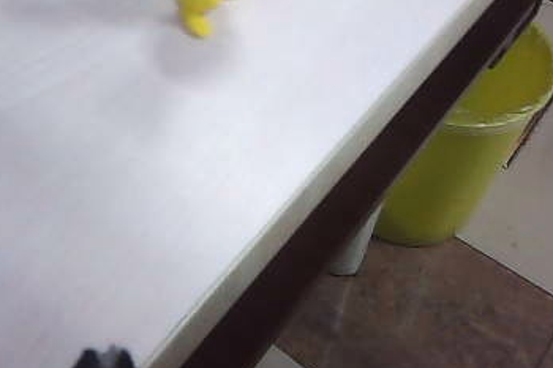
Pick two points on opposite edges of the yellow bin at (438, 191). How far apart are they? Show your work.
Actual span ≈ 32.8 cm
Edges: (399, 242), (552, 47)
Span in pixels = √((552 − 399)² + (242 − 47)²) = 248 px
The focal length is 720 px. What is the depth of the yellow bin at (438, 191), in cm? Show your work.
Distance from the camera = focal length × actual span / span in pixels = 720 × 32.8 / 248 = 95.2 cm
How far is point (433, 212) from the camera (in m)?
0.924
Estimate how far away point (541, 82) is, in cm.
82.6
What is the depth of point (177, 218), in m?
0.204
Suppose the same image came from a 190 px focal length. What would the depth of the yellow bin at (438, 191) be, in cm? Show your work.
Distance from the camera = focal length × actual span / span in pixels = 190 × 32.8 / 248 = 25.1 cm
